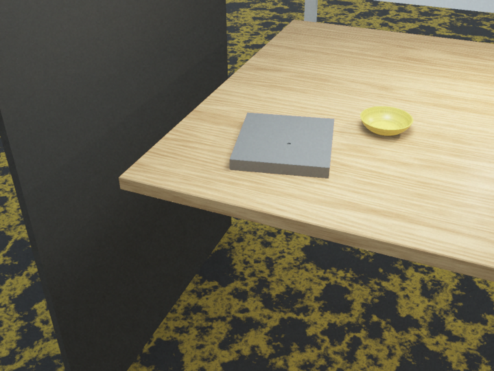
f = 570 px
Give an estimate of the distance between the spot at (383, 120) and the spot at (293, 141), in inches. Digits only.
10
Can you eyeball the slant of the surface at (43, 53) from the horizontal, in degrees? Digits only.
90
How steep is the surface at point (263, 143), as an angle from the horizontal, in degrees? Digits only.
0
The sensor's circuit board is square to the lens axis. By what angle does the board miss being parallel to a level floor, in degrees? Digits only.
56
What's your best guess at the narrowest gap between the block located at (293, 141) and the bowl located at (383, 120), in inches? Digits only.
2
